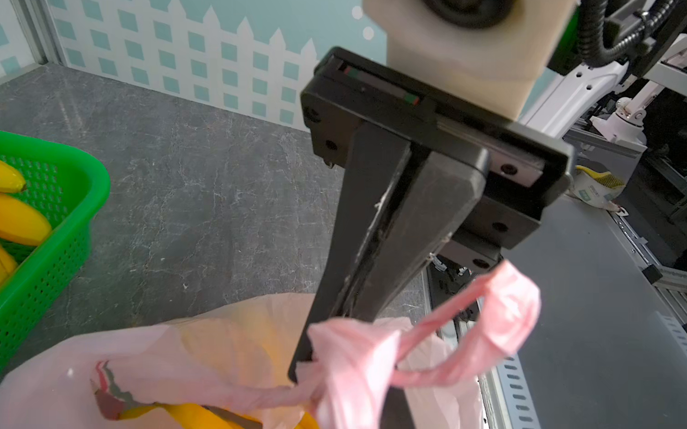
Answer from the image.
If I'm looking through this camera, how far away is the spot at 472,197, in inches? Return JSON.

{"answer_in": 3.6}

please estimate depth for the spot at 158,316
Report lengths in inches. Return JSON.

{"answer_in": 13.5}

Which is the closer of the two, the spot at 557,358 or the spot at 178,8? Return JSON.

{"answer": "spot at 557,358"}

